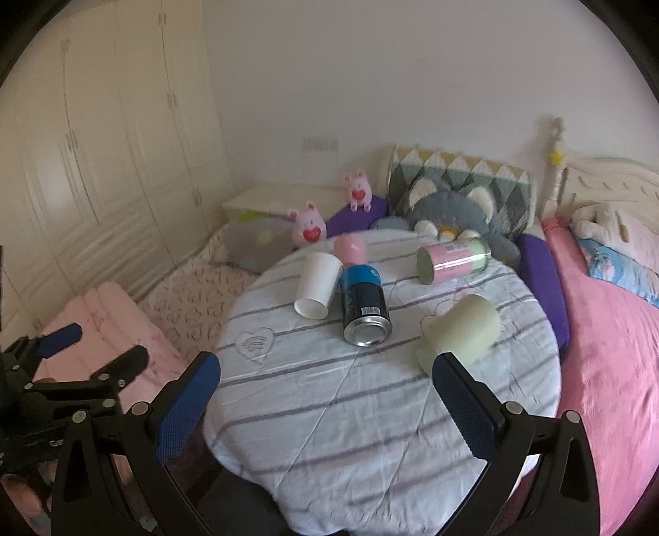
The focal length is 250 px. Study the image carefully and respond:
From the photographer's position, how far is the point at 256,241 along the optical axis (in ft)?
3.987

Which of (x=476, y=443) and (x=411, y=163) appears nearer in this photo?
(x=476, y=443)

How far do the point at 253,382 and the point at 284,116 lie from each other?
161.3cm

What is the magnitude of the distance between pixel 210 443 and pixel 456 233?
98.1 centimetres

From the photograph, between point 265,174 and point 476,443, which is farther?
point 265,174

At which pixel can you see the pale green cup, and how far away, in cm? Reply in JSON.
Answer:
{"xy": [459, 330], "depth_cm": 26.4}

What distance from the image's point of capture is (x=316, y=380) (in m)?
0.306

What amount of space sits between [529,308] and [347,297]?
0.328 meters

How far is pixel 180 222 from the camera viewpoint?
5.494 ft

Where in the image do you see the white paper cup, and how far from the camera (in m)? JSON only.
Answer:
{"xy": [317, 285], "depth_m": 0.376}

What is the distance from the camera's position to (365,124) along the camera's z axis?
1164mm

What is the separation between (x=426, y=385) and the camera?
0.280 m

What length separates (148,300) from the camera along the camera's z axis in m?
1.173

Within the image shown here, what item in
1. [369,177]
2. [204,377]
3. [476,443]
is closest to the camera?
[476,443]

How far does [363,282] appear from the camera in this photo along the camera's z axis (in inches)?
13.97

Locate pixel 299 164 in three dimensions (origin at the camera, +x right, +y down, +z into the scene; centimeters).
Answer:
(-17.0, -78.7, 155.8)

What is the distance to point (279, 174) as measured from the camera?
5.570ft

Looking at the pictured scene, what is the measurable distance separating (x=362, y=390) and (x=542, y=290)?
642 millimetres

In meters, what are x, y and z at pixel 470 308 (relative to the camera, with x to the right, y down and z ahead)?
(0.180, 0.031, 0.277)
